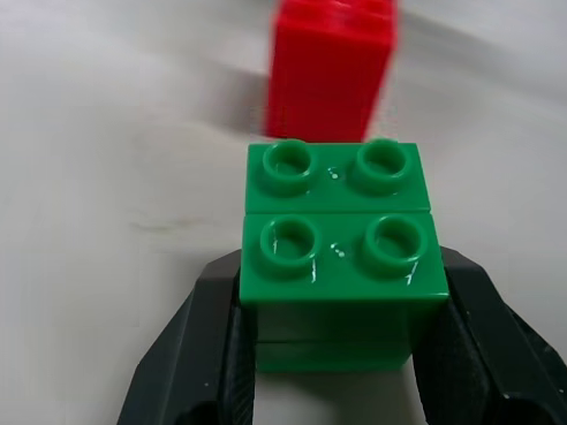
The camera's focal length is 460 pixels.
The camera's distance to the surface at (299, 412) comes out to 3.4 in.
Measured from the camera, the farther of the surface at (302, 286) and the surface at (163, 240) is the surface at (163, 240).
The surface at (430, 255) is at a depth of 3.0 in.
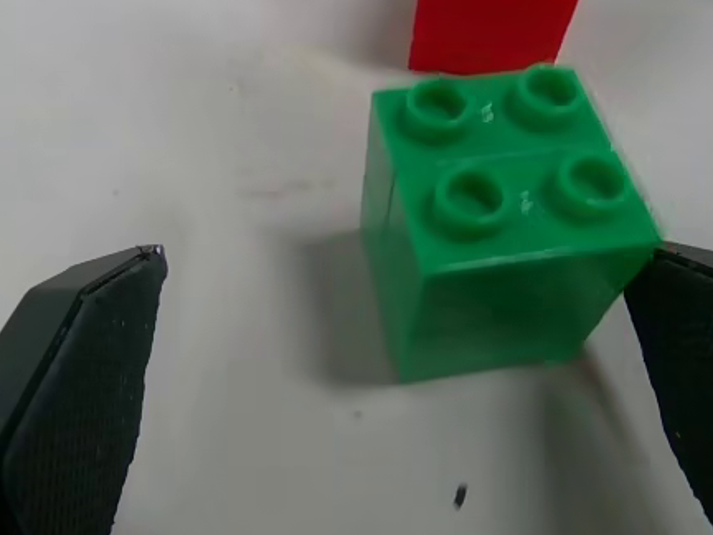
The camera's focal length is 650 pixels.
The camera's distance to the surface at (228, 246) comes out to 4.7 in.
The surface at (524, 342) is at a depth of 3.9 in.
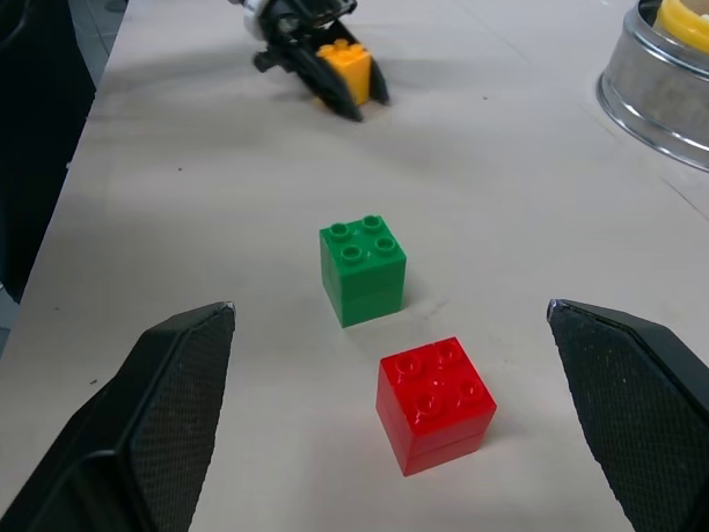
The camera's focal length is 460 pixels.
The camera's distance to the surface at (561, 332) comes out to 3.9 in.
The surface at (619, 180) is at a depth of 11.9 in.
